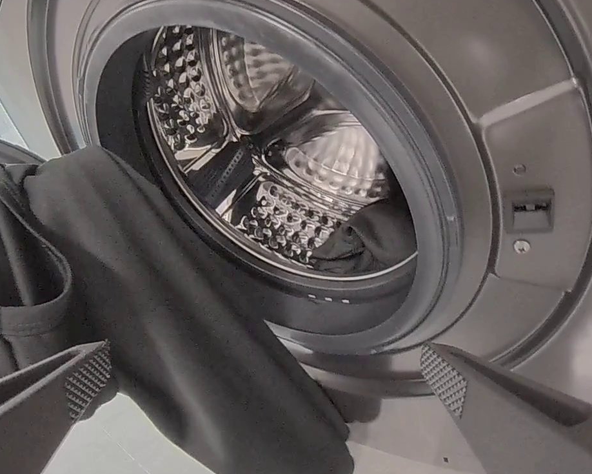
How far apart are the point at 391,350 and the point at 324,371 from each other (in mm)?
114

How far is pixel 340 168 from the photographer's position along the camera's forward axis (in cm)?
53.3

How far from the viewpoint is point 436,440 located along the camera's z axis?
0.352 metres

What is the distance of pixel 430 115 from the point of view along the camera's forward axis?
128 millimetres

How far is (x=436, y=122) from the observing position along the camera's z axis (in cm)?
12.9

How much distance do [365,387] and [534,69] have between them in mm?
309

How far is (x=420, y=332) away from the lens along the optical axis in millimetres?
228

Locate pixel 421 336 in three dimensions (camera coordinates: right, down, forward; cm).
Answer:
(8.8, 7.1, 23.1)

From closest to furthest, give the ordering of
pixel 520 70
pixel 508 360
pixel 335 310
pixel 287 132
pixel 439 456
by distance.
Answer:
pixel 520 70 < pixel 508 360 < pixel 335 310 < pixel 439 456 < pixel 287 132

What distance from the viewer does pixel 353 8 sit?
0.362ft

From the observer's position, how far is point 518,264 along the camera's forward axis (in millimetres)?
154

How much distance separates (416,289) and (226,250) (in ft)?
0.831

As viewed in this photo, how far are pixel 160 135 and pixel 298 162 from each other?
0.899ft

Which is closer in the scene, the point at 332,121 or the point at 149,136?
the point at 149,136

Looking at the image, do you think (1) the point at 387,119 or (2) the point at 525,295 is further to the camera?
(2) the point at 525,295

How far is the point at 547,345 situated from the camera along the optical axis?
0.176 metres

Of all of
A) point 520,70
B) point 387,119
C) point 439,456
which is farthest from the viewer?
point 439,456

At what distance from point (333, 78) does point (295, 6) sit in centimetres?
3.4

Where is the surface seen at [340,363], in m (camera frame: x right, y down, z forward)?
(0.044, 0.123, 0.324)

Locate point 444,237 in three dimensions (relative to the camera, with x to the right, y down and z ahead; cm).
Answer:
(7.4, 0.2, 16.3)

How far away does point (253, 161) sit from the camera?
595 millimetres

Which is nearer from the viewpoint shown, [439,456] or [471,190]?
[471,190]

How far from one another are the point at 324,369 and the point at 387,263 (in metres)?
0.128
